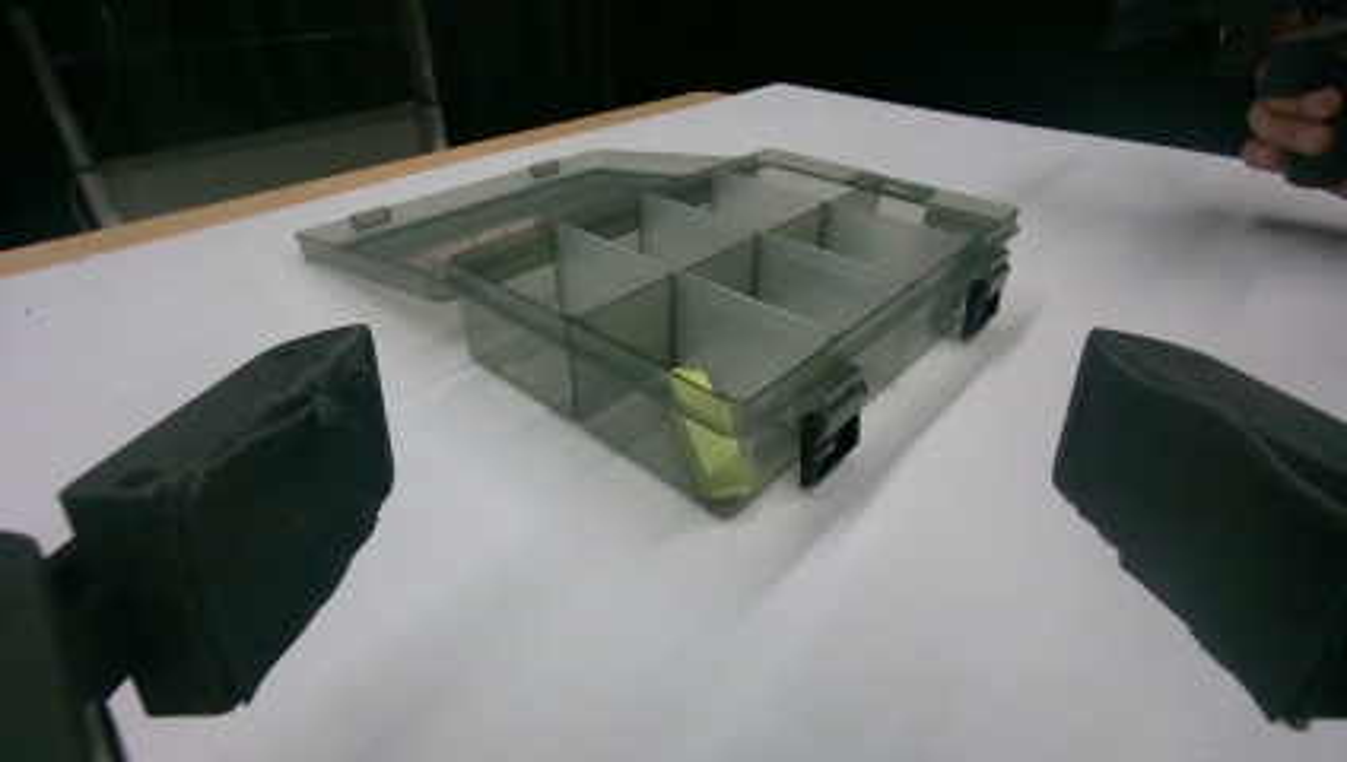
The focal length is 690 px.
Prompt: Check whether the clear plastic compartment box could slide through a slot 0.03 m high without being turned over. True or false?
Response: false

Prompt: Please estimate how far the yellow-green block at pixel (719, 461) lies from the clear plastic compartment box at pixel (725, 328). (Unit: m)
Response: 0.057 m

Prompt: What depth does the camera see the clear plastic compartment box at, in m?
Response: 0.226 m

